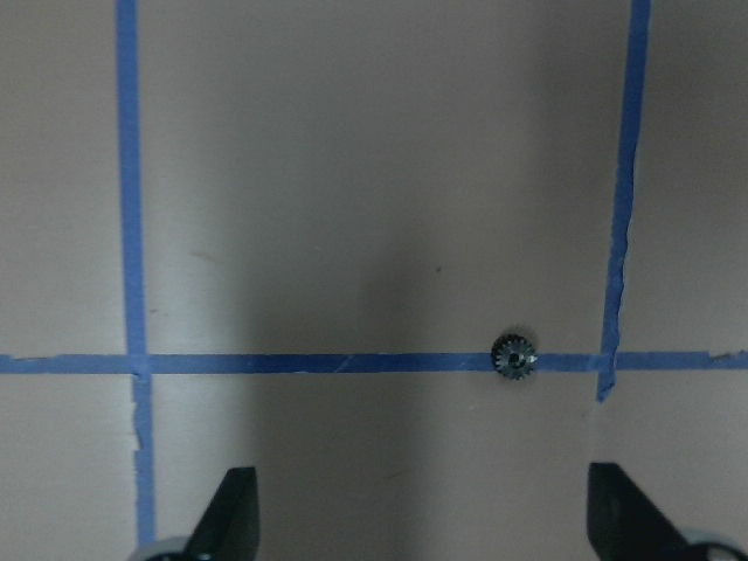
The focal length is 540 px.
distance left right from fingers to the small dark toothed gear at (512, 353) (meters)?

Right by 0.057 meters

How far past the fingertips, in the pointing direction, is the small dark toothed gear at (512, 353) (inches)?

4.9 inches

